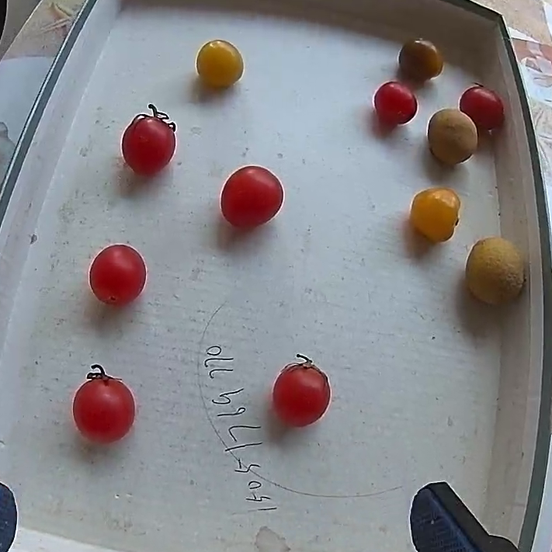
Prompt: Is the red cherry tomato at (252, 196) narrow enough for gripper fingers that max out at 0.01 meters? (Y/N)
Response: N.

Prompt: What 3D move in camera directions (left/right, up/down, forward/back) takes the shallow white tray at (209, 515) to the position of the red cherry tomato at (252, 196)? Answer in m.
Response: right: 0.016 / up: 0.116 / forward: 0.002

